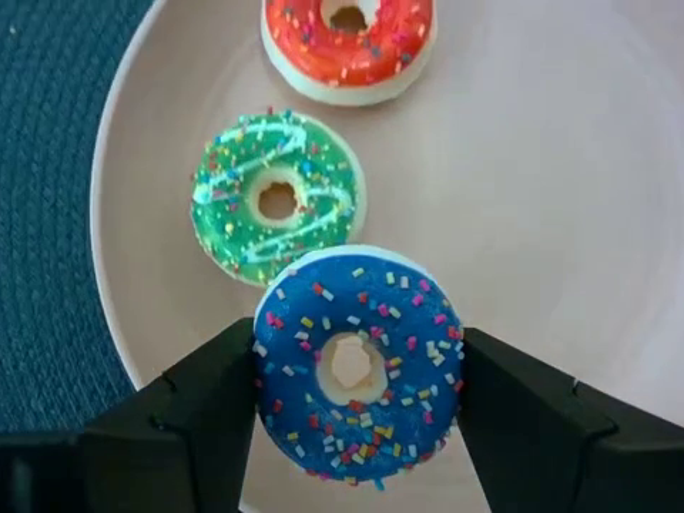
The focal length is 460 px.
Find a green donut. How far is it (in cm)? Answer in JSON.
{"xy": [277, 197], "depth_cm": 12.9}
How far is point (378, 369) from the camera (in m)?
0.089
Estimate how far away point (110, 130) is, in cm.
11.9
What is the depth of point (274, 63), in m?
0.131
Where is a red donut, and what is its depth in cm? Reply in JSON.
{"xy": [348, 44], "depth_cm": 12.3}
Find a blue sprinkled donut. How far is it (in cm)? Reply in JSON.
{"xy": [355, 365], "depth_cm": 9.4}
